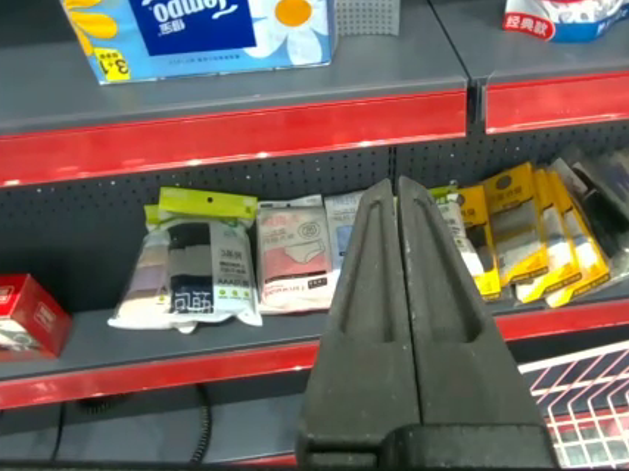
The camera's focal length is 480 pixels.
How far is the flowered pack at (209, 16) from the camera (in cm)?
37.3
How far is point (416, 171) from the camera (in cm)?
85.5
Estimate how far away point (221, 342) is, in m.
0.718
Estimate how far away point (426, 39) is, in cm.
46.4
